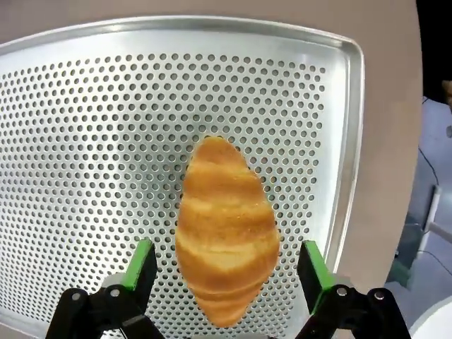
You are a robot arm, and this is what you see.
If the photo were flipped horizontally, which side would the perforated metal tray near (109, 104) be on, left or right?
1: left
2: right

2

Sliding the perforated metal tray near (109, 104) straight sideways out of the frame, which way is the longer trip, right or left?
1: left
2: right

2

